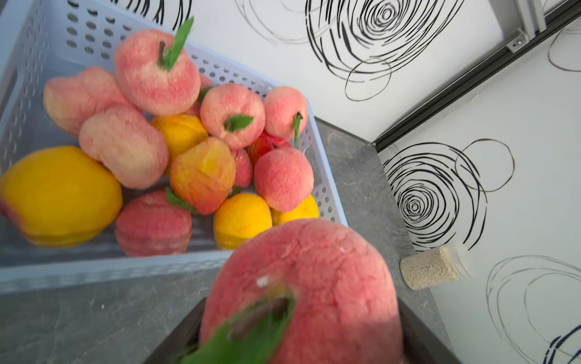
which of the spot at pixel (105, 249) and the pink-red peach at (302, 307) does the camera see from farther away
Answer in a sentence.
Between the spot at pixel (105, 249) and the pink-red peach at (302, 307), the object deeper in the scene is the spot at pixel (105, 249).
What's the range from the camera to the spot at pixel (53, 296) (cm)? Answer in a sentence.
The spot at pixel (53, 296) lies at roughly 19.7 cm from the camera.
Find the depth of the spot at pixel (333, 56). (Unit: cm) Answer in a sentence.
Measured from the camera, the spot at pixel (333, 56) is 50.4 cm away.
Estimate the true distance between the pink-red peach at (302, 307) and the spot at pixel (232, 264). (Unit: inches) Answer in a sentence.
Taking depth into account, the pink-red peach at (302, 307) and the spot at pixel (232, 264) are 1.0 in apart.
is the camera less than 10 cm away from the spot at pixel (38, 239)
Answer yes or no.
No
